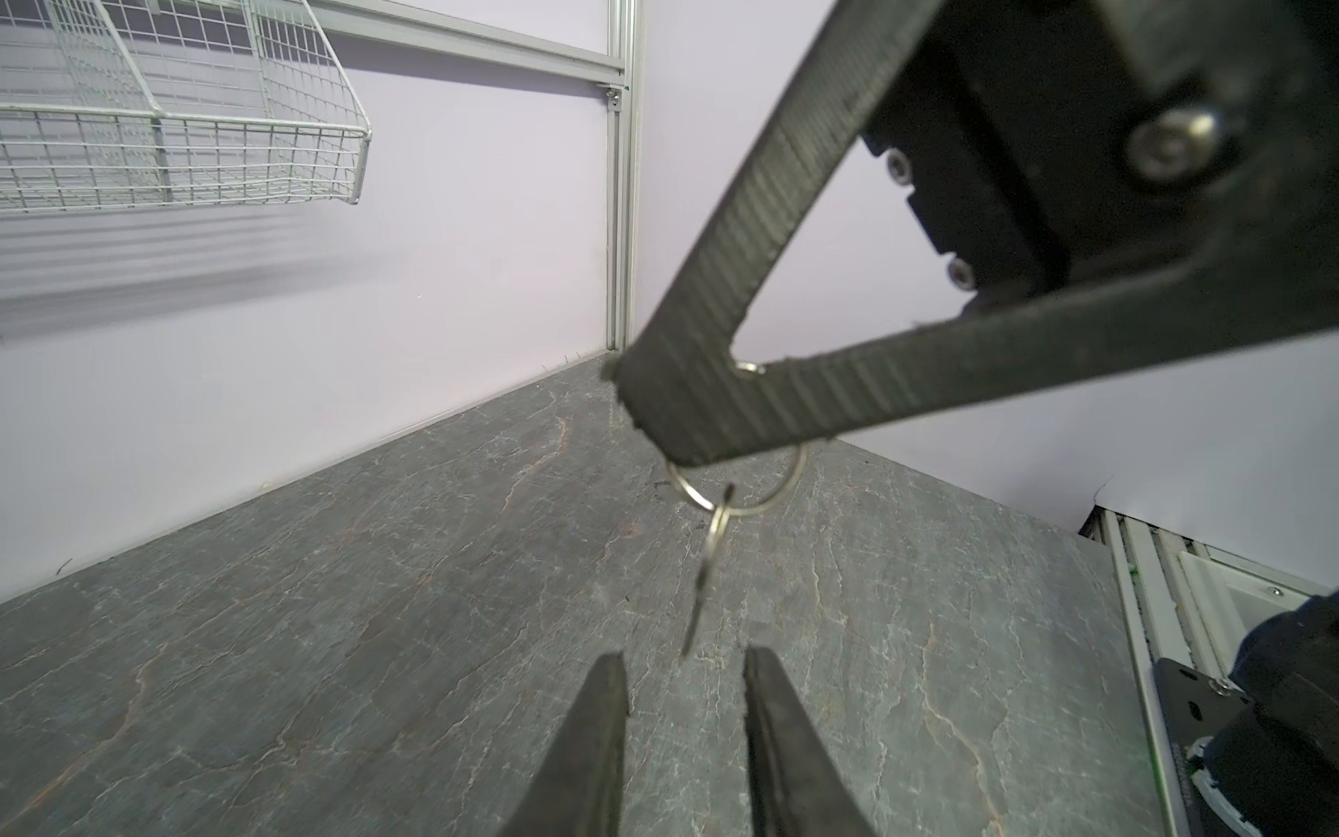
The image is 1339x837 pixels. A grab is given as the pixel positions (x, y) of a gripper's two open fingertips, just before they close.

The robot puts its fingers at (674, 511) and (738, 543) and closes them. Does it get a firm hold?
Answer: Yes

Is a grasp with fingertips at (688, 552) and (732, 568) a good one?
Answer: Yes

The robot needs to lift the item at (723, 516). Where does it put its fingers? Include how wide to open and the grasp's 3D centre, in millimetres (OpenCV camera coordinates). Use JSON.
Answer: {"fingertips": [[683, 544], [736, 571]], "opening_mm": 55, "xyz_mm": [28, 122, 425]}

